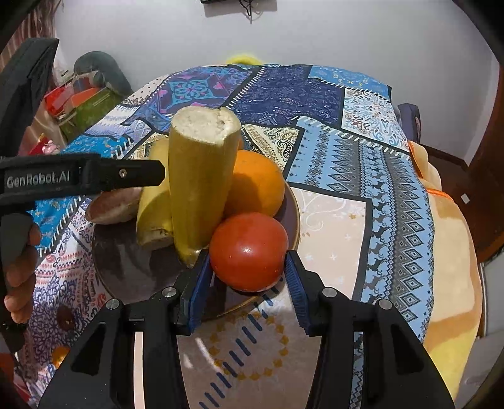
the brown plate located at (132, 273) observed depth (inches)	5.3
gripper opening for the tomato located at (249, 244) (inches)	1.7
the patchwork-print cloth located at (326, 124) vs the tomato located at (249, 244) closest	tomato
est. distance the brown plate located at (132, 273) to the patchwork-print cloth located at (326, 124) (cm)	30.8
